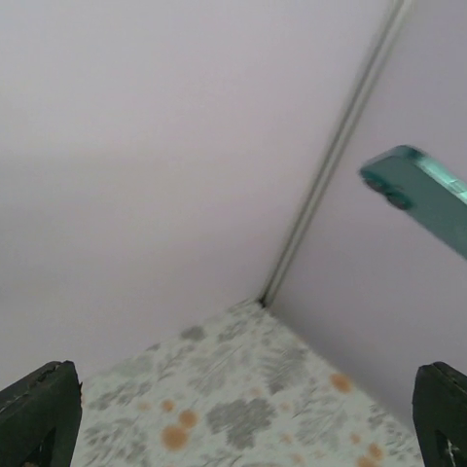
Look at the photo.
From the fingertips, the distance to the teal case at [417, 185] comes to 17.0 centimeters.
